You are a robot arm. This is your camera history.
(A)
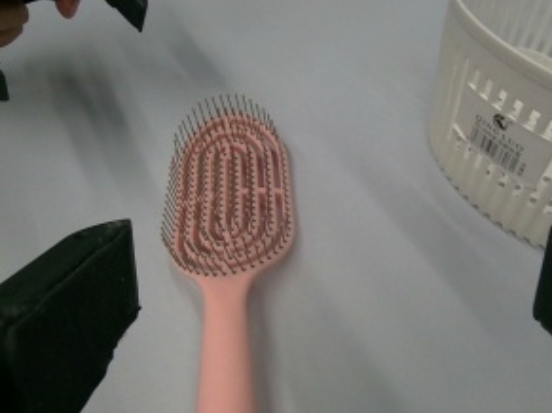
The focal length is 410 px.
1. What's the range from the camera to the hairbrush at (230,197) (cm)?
24.4 cm.
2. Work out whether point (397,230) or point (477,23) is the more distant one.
Point (397,230).
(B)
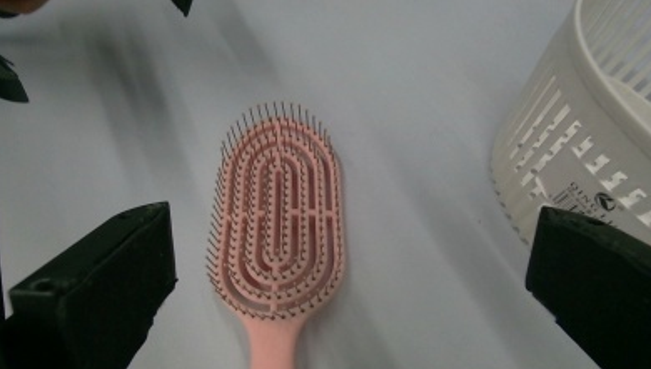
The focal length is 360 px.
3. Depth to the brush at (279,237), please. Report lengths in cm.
19.5 cm.
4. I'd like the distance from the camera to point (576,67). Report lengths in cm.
13.8 cm.
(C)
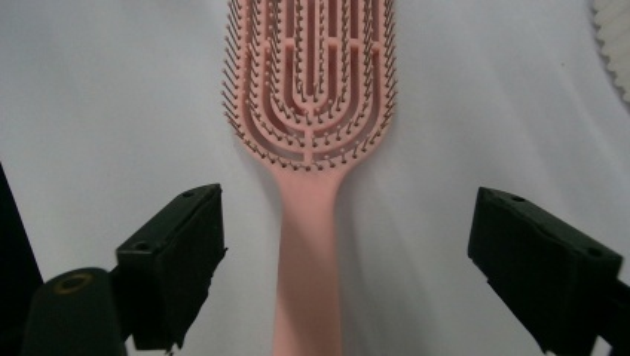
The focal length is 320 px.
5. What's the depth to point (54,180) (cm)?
15.1 cm.
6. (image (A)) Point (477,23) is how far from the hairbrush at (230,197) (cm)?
15.2 cm.
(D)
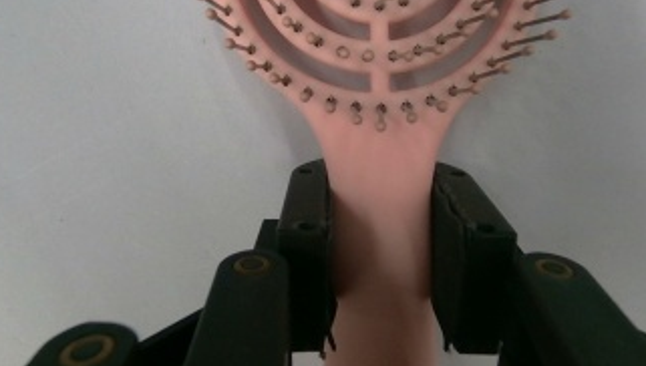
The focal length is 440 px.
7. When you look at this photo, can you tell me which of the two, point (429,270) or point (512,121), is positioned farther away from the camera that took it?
Point (512,121).
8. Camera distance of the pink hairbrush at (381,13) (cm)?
6.8 cm.
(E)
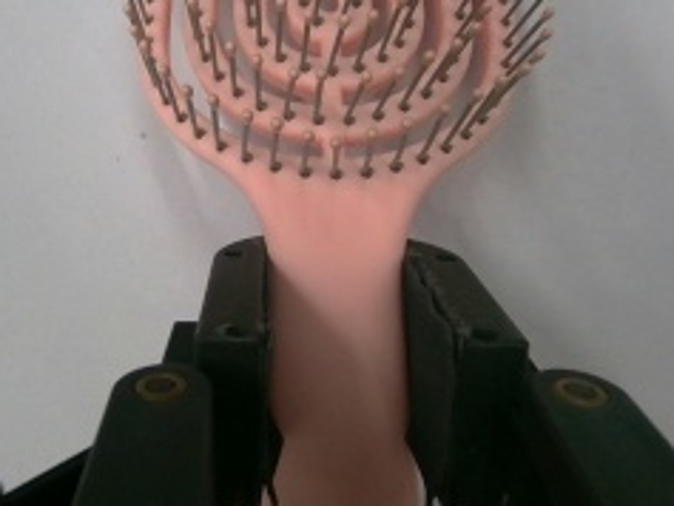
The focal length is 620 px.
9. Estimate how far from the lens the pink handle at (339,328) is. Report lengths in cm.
7.8 cm.
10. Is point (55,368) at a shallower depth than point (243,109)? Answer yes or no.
No.
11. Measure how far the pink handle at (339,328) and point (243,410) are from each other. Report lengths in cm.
1.8 cm.
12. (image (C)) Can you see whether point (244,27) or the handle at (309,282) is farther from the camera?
Point (244,27).
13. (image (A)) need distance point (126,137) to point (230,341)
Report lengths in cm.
18.6 cm.
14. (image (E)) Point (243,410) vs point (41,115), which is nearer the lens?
Point (243,410).
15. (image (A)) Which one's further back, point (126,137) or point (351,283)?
Point (126,137).
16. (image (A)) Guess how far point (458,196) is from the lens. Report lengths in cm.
23.8 cm.
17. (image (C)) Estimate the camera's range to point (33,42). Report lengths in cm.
15.9 cm.
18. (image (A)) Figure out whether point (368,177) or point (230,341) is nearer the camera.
Point (230,341).
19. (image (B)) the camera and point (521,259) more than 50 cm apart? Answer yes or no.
No.
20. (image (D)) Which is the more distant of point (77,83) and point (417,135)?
Point (77,83).
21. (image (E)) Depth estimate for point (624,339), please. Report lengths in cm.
13.1 cm.
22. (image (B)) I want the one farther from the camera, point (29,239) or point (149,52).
Point (149,52).
